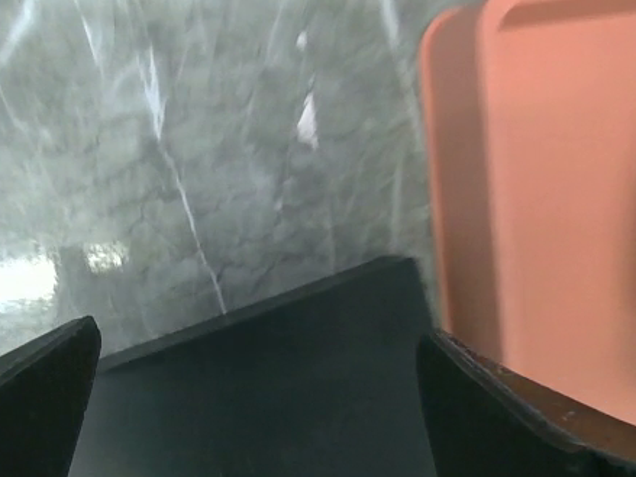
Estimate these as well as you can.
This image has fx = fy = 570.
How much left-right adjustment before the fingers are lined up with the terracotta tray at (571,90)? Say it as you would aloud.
five inches right
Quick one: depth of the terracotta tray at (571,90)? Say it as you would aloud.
nine inches
